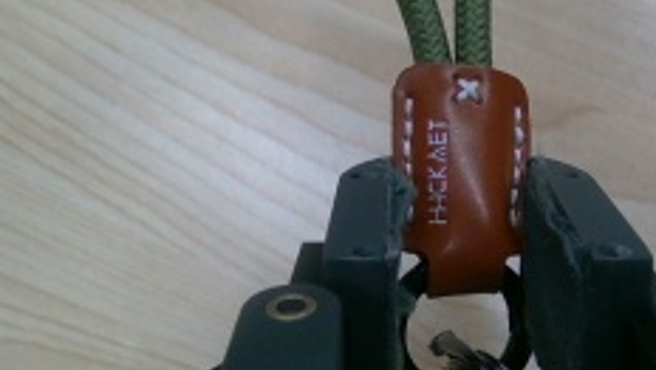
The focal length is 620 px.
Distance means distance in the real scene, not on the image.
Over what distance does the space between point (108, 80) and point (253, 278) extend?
0.253ft

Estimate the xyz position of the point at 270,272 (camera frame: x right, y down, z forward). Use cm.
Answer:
(-1.4, 2.2, 15.5)

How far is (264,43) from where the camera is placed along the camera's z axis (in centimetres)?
18.5

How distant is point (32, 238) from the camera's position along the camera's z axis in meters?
0.17

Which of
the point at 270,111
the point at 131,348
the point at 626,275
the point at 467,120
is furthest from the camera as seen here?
the point at 270,111

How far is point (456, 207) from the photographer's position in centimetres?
9.3

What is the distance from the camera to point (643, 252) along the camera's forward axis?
0.07 m

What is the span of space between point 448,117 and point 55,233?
11.9 centimetres

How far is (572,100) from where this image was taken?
6.32 inches

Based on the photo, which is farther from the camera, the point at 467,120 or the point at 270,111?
the point at 270,111

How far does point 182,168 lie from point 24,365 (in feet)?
0.20

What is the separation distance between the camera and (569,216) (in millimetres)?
80

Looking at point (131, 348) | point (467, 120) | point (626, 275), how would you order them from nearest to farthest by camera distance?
point (626, 275) < point (467, 120) < point (131, 348)

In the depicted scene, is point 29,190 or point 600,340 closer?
point 600,340

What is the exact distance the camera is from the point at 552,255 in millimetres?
81

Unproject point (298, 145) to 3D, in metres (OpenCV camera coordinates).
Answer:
(-0.007, -0.011, 0.169)

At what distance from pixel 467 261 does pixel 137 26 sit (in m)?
0.14

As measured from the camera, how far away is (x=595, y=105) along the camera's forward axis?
15.9cm

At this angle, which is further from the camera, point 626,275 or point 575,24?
point 575,24

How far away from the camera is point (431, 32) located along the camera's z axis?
10.4cm

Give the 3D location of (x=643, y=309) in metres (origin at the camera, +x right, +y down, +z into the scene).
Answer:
(0.039, 0.015, 0.071)

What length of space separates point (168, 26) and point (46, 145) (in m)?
0.05

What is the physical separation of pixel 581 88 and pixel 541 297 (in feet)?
0.31
